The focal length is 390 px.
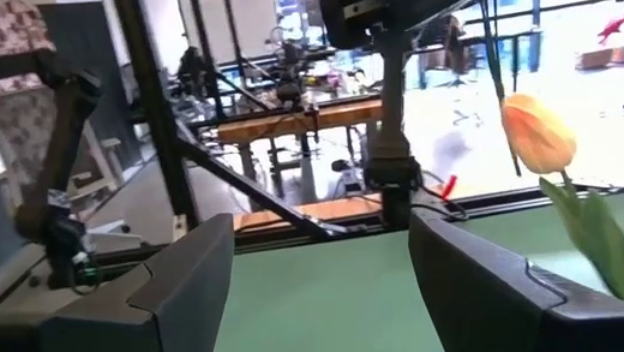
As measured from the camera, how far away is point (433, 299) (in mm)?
96

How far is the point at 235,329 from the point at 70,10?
3875mm

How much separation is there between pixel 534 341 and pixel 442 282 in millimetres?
28

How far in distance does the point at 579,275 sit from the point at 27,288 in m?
2.775

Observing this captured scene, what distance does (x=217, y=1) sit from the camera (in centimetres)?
263.5

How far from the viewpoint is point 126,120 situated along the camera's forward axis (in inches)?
143.30

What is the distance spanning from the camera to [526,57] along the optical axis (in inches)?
170.93

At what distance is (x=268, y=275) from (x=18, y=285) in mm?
2505

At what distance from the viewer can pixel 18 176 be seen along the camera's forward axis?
98.59 inches

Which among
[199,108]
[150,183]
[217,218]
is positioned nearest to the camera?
[217,218]

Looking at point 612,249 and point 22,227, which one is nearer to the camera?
point 612,249

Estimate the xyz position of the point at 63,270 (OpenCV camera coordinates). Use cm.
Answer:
(-44.3, 16.9, 67.2)

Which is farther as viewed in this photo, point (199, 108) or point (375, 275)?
point (199, 108)

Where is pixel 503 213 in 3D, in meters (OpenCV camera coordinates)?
(0.333, 0.065, 0.692)

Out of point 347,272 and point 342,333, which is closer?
point 342,333

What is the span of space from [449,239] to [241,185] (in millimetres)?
579

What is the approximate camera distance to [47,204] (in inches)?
25.02

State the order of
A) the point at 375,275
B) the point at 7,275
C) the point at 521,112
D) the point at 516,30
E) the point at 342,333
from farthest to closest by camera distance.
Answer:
the point at 516,30, the point at 7,275, the point at 375,275, the point at 342,333, the point at 521,112

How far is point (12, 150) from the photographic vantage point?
2518mm

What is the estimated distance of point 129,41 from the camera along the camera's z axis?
1.840 feet

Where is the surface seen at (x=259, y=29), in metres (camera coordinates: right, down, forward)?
(-0.459, -1.284, 3.363)

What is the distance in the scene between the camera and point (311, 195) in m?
2.662

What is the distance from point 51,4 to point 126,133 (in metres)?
1.287
